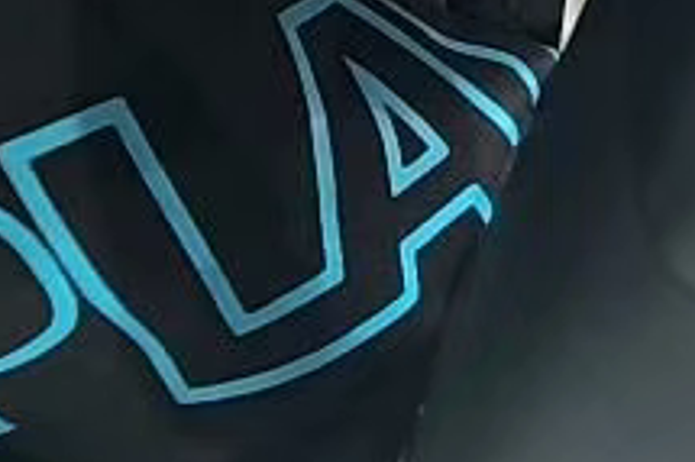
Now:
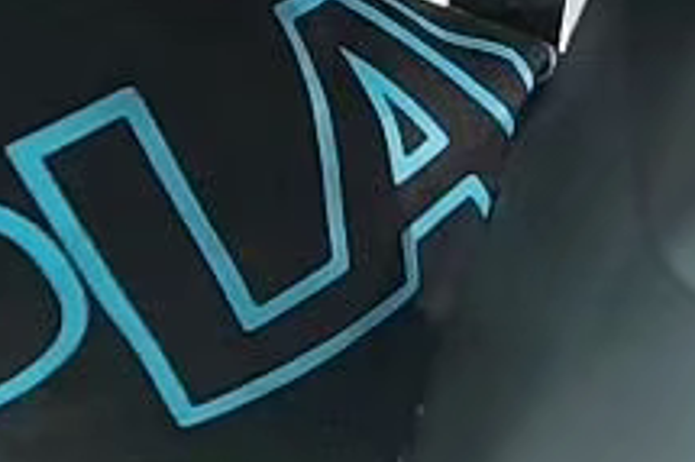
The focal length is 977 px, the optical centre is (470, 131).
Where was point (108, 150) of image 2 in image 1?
moved
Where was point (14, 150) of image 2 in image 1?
moved
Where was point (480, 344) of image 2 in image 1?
on the gripper
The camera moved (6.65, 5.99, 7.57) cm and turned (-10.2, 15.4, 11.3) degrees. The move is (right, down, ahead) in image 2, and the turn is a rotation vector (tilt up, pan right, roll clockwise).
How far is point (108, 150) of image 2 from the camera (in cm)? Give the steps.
Same point in image 1: it moved, so can't triangulate
Depth by eye ≈ 8.5 cm
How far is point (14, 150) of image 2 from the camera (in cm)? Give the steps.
Same point in image 1: it moved, so can't triangulate
Depth by eye ≈ 8.4 cm
